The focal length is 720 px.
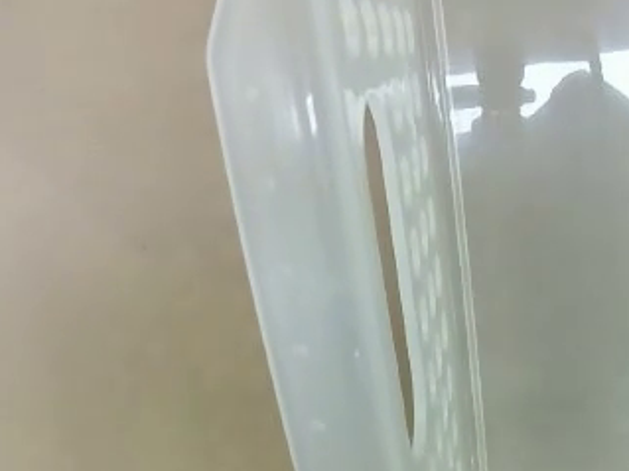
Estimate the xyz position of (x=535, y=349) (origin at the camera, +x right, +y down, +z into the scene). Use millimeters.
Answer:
(51, 26, 158)

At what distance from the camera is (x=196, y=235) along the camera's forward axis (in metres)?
0.18

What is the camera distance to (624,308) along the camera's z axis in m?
0.15

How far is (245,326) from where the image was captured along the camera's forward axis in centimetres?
18.6

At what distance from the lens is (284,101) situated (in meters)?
0.08

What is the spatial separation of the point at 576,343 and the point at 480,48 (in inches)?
2.77

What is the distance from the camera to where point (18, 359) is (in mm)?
213

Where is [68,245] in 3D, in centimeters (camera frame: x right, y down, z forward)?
(-7.0, 0.1, 19.5)

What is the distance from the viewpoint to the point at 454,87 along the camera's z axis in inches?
5.83

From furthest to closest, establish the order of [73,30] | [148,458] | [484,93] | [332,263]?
[148,458], [73,30], [484,93], [332,263]

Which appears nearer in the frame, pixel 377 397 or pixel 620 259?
pixel 377 397

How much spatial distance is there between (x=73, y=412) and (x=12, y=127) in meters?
0.09

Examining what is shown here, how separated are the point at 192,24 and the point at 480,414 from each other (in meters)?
0.12

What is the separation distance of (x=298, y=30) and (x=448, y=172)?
8.1 cm

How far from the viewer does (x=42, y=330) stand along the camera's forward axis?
0.21 metres

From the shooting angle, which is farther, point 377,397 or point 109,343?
point 109,343

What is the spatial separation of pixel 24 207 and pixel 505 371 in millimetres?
140

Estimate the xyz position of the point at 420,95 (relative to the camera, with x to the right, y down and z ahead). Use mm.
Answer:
(21, -29, 143)

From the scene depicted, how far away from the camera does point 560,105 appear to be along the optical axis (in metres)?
0.14

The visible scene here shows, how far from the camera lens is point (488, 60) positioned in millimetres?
145

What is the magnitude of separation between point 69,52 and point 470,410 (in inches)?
5.45

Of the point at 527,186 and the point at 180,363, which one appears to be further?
the point at 180,363

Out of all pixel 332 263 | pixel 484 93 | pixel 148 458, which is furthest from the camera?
pixel 148 458
